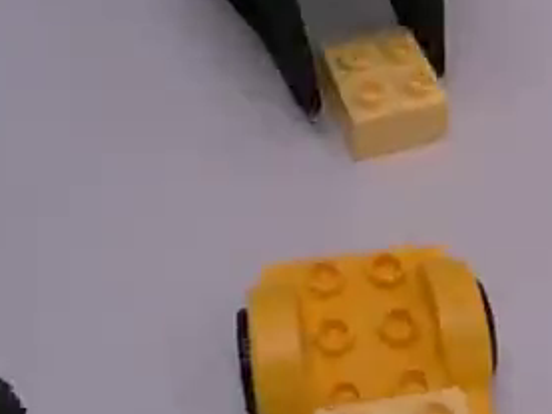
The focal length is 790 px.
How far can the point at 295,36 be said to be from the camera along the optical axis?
237 millimetres

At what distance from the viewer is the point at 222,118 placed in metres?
0.26

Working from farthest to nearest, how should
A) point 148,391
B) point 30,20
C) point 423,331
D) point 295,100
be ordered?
point 30,20 → point 295,100 → point 148,391 → point 423,331

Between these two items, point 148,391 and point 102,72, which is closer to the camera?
point 148,391

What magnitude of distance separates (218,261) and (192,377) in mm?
35

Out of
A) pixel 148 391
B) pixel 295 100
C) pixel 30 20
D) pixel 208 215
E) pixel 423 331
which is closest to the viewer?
pixel 423 331

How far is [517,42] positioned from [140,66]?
0.446ft

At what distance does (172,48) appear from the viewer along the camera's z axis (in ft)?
0.93

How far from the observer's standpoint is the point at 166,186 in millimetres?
249

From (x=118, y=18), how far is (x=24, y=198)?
0.08 metres

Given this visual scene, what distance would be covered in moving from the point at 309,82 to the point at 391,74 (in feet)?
0.09

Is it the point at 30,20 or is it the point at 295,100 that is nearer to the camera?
the point at 295,100

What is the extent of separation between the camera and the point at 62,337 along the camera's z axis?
22.1 cm

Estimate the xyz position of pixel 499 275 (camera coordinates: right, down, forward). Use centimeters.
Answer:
(6.4, 2.0, 22.1)

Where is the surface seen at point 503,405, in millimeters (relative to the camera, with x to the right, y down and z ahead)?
(58, 51, 199)

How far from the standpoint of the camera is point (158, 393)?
0.689ft

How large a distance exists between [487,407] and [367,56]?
123mm

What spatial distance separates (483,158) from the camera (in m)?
0.25

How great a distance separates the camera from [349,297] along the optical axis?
19.8 cm

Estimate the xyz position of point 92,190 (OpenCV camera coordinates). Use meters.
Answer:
(-0.055, -0.006, 0.250)

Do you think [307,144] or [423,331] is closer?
[423,331]

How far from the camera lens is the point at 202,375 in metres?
0.21
